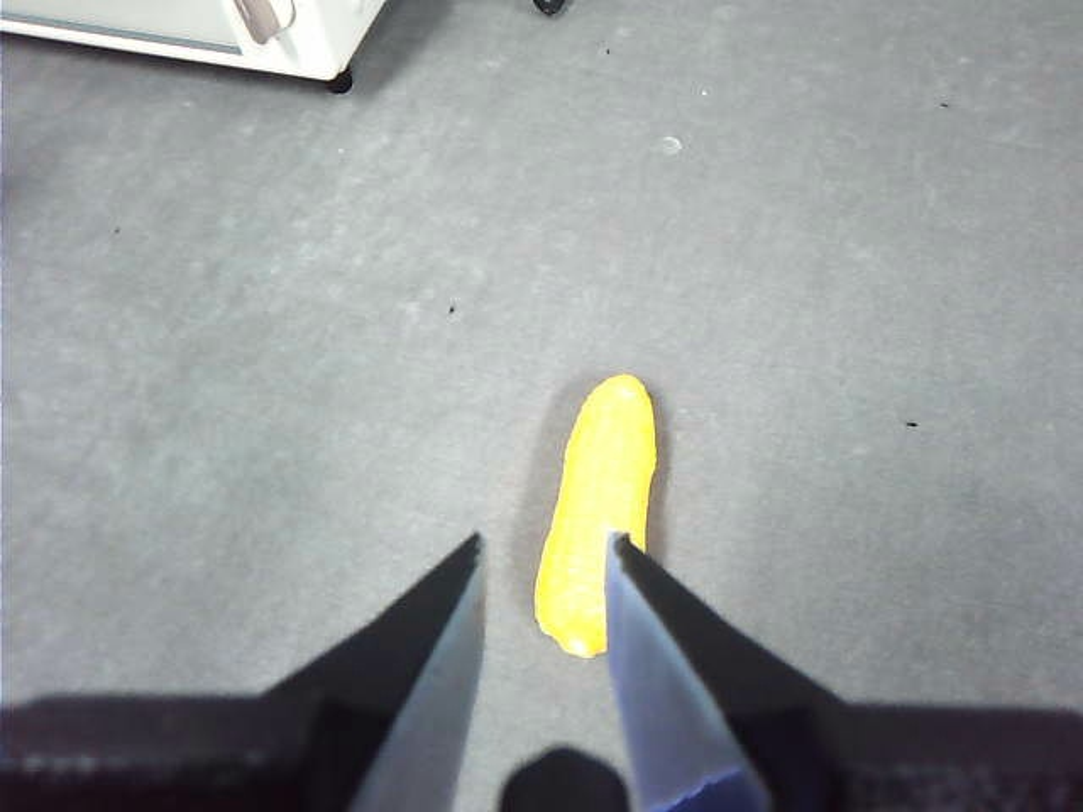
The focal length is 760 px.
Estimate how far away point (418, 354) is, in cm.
41.1
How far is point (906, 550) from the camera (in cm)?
35.2
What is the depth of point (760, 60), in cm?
52.2
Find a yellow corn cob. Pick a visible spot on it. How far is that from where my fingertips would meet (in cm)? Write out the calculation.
Where the fingertips would meet: at (554, 550), depth: about 13.4 cm
Yellow corn cob: at (611, 447), depth: about 33.9 cm
Ahead = object depth - fingertip depth = 33.9 - 13.4 = 20.5 cm
Right of the fingertips: about 2.5 cm
Down from the fingertips: about -0.6 cm
Distance = sqrt(ahead^2 + right^2 + down^2) = sqrt(20.5^2 + 2.5^2 + (-0.6)^2) = 20.7 cm
